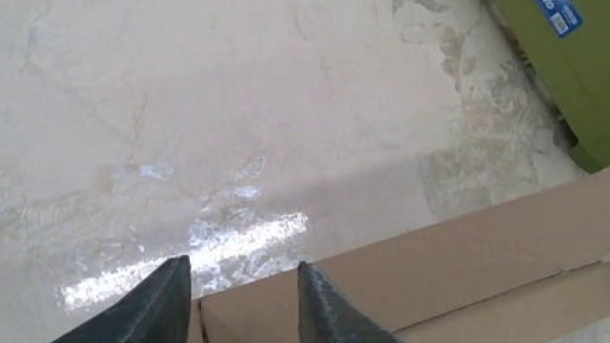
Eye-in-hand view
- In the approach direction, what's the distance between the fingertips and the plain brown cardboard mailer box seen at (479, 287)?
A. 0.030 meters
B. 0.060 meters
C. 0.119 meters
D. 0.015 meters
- A.
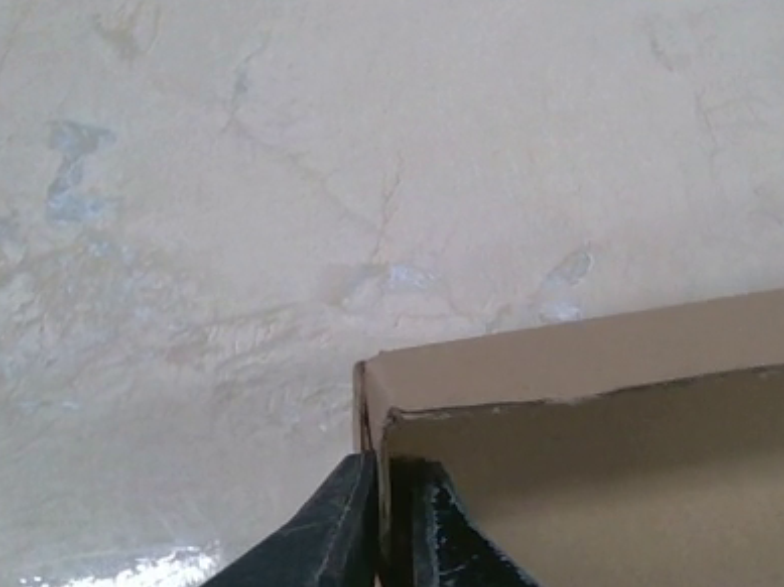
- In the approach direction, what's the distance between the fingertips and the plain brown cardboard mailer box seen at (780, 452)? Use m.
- 0.009 meters
